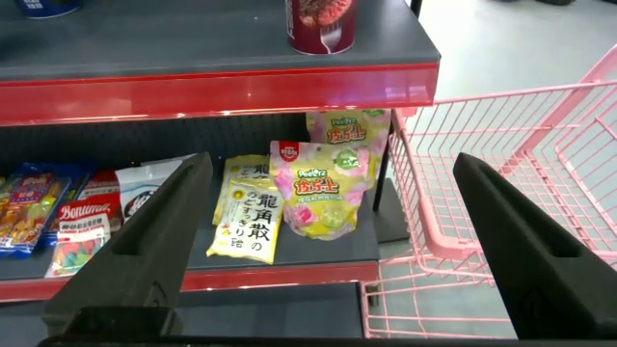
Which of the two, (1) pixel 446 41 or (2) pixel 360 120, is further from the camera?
(1) pixel 446 41

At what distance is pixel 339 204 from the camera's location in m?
0.579

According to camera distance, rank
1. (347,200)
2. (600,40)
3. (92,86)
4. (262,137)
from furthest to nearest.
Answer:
(600,40)
(262,137)
(347,200)
(92,86)

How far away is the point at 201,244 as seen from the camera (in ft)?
2.071

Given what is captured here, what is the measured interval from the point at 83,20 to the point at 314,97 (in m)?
0.303

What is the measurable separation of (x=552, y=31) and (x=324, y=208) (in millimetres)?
2715

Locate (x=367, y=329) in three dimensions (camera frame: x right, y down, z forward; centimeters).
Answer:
(17.4, 43.6, 87.4)

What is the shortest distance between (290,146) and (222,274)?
0.926ft

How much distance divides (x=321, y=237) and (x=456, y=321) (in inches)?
27.16

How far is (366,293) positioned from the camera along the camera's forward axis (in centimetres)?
98.1

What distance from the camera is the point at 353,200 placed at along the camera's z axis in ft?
1.875

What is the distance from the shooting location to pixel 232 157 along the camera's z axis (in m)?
0.778

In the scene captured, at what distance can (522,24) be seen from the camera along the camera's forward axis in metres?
2.356

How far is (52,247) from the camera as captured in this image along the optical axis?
63.0 centimetres

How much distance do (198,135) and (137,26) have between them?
1.322 feet

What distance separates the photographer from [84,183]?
72.4cm

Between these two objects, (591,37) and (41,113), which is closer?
(41,113)

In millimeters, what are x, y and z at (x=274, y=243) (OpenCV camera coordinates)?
(-62, 138, 620)

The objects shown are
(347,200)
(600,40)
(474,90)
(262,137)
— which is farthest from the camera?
(600,40)

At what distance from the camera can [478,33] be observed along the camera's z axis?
7.551 feet

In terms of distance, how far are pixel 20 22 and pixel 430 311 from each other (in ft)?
3.958

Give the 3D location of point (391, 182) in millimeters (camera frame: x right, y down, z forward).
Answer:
(372, 40, 1352)

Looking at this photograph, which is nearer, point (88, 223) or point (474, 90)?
point (88, 223)
